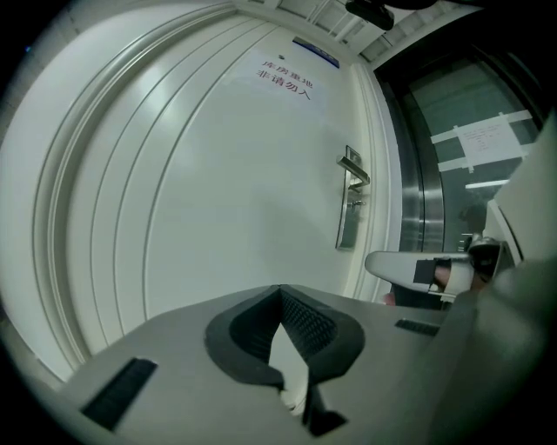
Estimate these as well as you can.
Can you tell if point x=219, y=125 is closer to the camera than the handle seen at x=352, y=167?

yes

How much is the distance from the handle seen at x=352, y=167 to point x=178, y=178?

38.4 cm

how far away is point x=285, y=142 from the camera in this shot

29.4 cm

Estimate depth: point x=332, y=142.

35.2 cm

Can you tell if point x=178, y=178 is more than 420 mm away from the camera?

no

